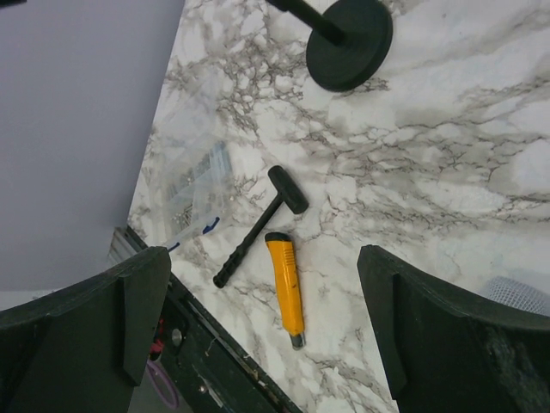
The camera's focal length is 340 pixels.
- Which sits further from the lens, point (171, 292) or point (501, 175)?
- Probably point (171, 292).
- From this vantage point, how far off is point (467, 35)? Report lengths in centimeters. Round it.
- It's roughly 31 centimetres from the lens.
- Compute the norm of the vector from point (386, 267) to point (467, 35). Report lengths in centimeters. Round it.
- Approximately 30 centimetres.
